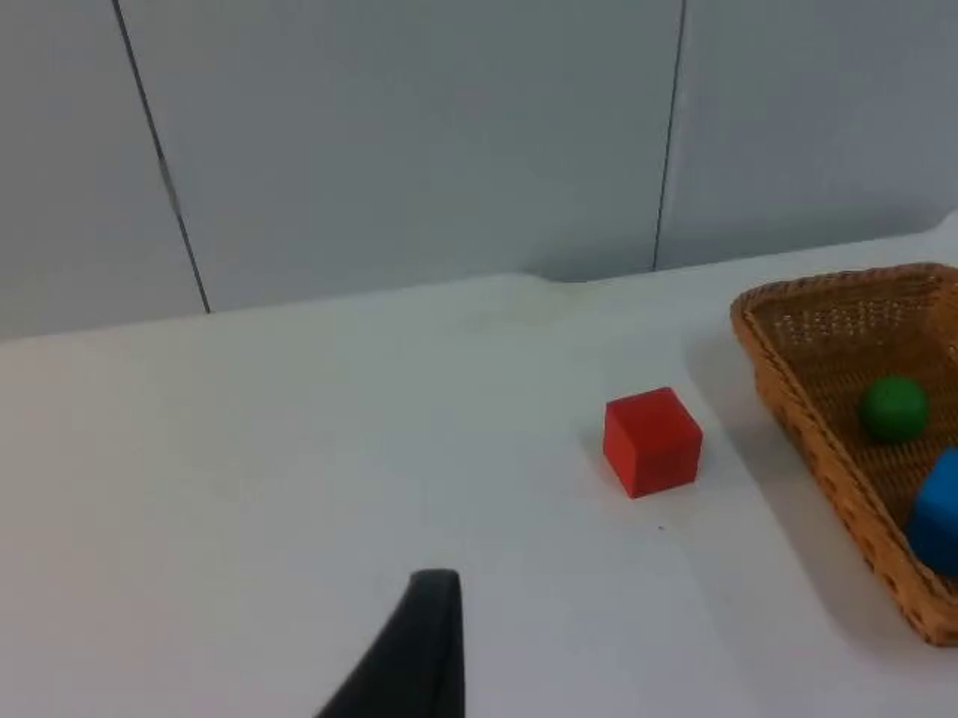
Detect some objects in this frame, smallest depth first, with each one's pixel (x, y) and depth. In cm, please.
1. red cube: [651, 442], 58.1 cm
2. green ball: [894, 409], 59.7 cm
3. brown wicker basket: [813, 344], 68.8 cm

